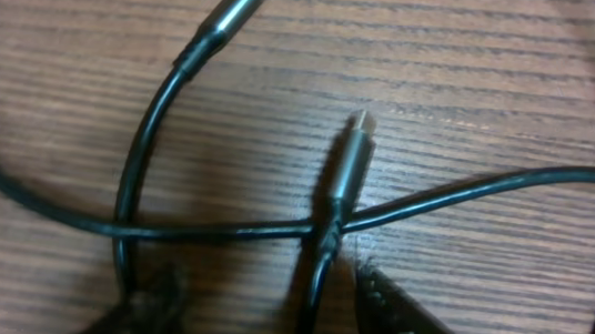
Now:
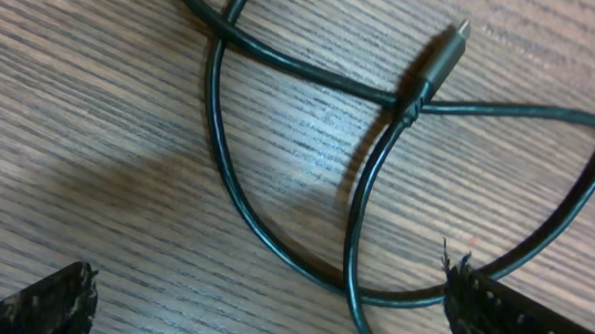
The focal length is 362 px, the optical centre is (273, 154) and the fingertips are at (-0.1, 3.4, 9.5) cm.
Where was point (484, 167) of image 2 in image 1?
[461, 271]
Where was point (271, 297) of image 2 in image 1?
out of view
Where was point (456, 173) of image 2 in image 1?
[429, 292]
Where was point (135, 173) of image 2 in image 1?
out of view
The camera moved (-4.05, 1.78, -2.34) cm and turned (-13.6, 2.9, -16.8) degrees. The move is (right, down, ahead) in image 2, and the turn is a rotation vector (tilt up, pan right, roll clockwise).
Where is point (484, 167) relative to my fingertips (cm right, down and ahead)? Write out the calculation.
Match in image 1: (461, 271)
Lens distortion: small
Corrected for the turn = (461, 271) rotated by (13.6, -2.9, 16.8) degrees = (402, 223)
Shift in x = 402 - 484 = -82 px
Pixels from centre = 402 - 273 = 129 px
Depth = (focal length * move right - pixels from centre * move ahead) / shift = (362 * (-4.05) - 129 * (-2.34)) / (-82) = (-1466.1 - (-301.86)) / (-82) = -1164.24 / (-82) = 14.2 cm
Right of the camera = (x - centre x) * depth / focal length = (484 - 273) * 14.2 / 362 = 8.3 cm
Down from the camera = (y - centre y) * depth / focal length = (167 - 154) * 14.2 / 362 = 0.5 cm
Offset = (right, down, depth) - fingertips = (8.3, 0.5, 14.2) - (-0.1, 3.4, 9.5) = (8.4, -2.9, 4.7) cm
Between the fingers? no
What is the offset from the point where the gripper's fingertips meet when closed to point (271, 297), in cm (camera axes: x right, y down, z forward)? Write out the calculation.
Match in image 1: out of view, so can't triangulate
Depth by eye: about 13.3 cm
Right of the camera = (x - centre x) * depth / focal length = (271 - 273) * 13.3 / 362 = -0.1 cm
Down from the camera = (y - centre y) * depth / focal length = (297 - 154) * 13.3 / 362 = 5.3 cm
Offset = (right, down, depth) - fingertips = (-0.1, 5.3, 13.3) - (-0.1, 3.4, 9.5) = (0.0, 1.9, 3.8) cm
Between the fingers? no
